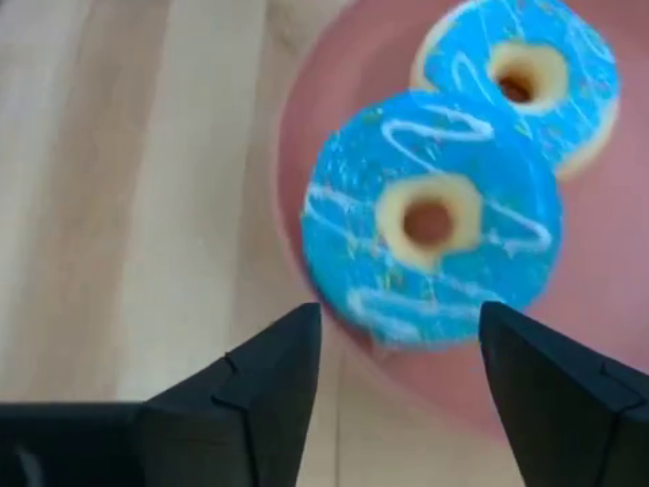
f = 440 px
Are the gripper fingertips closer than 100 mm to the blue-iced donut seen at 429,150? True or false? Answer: True.
